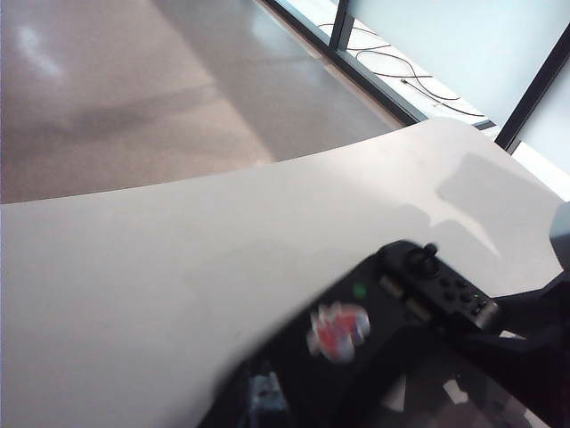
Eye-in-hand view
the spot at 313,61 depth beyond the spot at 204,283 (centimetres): 181.7
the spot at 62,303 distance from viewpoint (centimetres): 28.6
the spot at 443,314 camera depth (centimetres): 30.3
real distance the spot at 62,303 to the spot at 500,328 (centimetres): 31.7
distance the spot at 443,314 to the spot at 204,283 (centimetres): 18.5
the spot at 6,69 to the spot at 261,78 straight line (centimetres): 104.2
